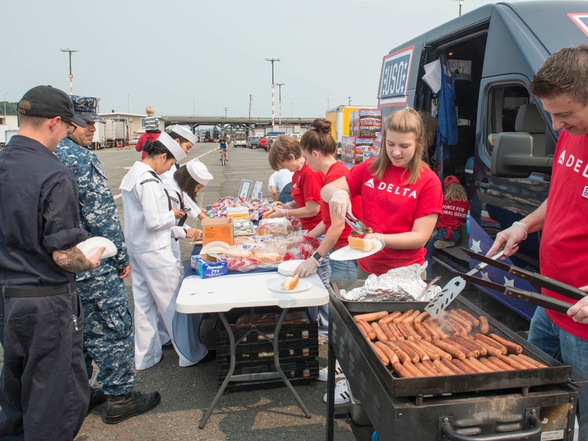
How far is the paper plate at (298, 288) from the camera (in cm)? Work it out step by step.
Endpoints: (268, 286), (312, 285)
True span ≈ 30.9 cm
Span in pixels = √((312 - 268)² + (286 - 285)²) = 44 px
Focal length ≈ 470 px
Depth = focal length · true span / span in pixels = 470 · 30.9 / 44 = 330.1 cm
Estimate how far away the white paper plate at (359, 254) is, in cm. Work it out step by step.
Endpoints: (329, 258), (382, 244)
True span ≈ 29.1 cm
Span in pixels = √((382 - 329)² + (258 - 244)²) = 55 px
Depth = focal length · true span / span in pixels = 470 · 29.1 / 55 = 248.7 cm
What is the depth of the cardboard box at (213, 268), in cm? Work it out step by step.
Endpoints: (197, 268), (227, 269)
True span ≈ 24.0 cm
Span in pixels = √((227 - 197)² + (269 - 268)²) = 30 px
Depth = focal length · true span / span in pixels = 470 · 24.0 / 30 = 376.0 cm
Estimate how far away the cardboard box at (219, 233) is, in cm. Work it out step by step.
Endpoints: (202, 231), (233, 231)
True span ≈ 29.4 cm
Span in pixels = 233 - 202 = 31 px
Depth = focal length · true span / span in pixels = 470 · 29.4 / 31 = 445.7 cm
